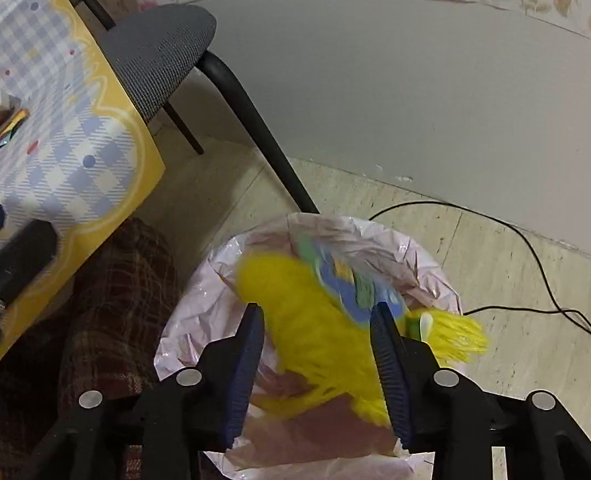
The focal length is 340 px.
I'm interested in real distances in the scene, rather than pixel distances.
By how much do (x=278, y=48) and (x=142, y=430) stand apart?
567mm

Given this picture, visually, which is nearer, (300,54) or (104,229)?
(104,229)

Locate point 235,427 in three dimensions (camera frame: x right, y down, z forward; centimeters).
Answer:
(-1.5, 4.6, 7.2)

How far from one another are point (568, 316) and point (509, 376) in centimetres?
16.3

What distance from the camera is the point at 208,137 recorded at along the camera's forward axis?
905 mm

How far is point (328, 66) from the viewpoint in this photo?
0.484m

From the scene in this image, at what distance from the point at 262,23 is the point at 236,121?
0.321m

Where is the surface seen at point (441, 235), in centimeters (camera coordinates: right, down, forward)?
(27.3, -0.8, 58.9)

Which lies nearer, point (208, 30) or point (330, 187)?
point (208, 30)

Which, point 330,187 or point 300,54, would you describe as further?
point 330,187

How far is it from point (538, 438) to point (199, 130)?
978 mm

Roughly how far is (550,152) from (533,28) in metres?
0.195

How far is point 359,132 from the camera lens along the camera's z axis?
1.904 ft

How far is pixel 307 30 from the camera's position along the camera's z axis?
1.436 ft

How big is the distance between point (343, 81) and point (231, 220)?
1.263 ft

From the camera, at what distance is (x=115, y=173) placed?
22.3 cm

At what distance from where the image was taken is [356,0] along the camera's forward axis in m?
0.352

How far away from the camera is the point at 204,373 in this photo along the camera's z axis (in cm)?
8.3

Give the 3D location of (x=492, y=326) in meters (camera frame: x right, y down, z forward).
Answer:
(0.329, 0.149, 0.484)

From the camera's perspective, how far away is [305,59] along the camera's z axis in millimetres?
492

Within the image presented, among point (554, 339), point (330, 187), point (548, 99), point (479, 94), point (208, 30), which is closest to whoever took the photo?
point (208, 30)

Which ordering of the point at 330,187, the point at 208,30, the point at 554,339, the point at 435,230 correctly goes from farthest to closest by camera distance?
the point at 330,187
the point at 435,230
the point at 554,339
the point at 208,30

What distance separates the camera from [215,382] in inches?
3.12
